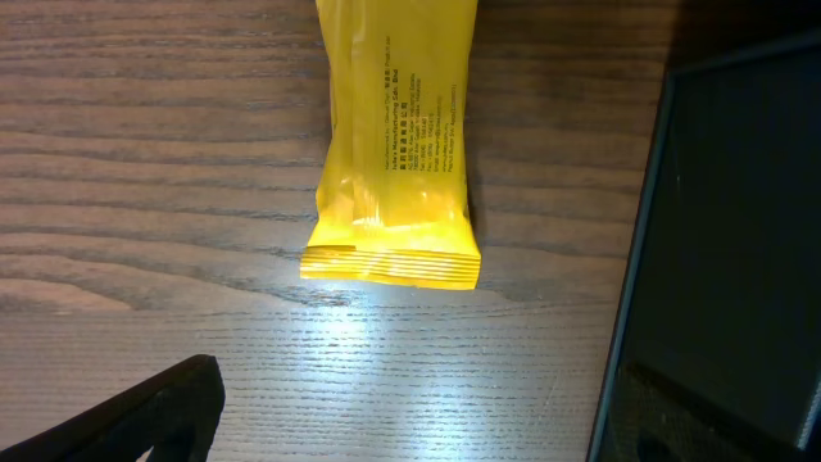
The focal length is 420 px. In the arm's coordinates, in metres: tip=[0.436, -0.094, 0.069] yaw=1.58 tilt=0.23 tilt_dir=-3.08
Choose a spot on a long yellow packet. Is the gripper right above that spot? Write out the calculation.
Long yellow packet: pixel (391, 238)
Where the gripper would land: (412, 287)
Gap right in the picture ≈ -0.008 m
Gap up in the picture ≈ 0.019 m
Picture right, in the arm's axes = (cos(yaw), sin(yaw)) = (cos(1.58), sin(1.58)) = (-0.009, 1.000)
Picture up, in the arm's axes = (-sin(yaw), cos(yaw)) = (-1.000, -0.009)
Move = gap right × picture right + gap up × picture up = -0.008 × (-0.009, 1.000) + 0.019 × (-1.000, -0.009) = (-0.019, -0.008) m
Target = tip + move = (0.436, -0.094) + (-0.019, -0.008) = (0.417, -0.102) m
Distance to move = √((-0.019)² + (-0.008)²) = 0.021 m
Lined up (within 0.02 m)? 0.021 ≥ 0.02, so no
